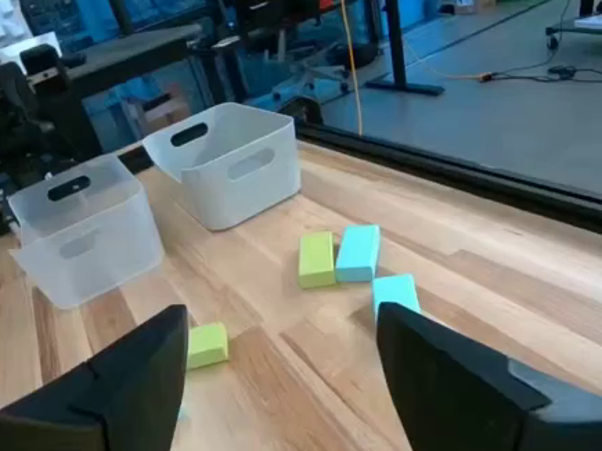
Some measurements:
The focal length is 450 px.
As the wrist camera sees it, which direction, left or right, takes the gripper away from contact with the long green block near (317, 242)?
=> left
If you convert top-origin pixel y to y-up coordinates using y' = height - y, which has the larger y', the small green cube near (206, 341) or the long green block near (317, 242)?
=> the long green block
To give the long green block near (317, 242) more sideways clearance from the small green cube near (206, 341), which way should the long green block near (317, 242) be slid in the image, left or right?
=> right
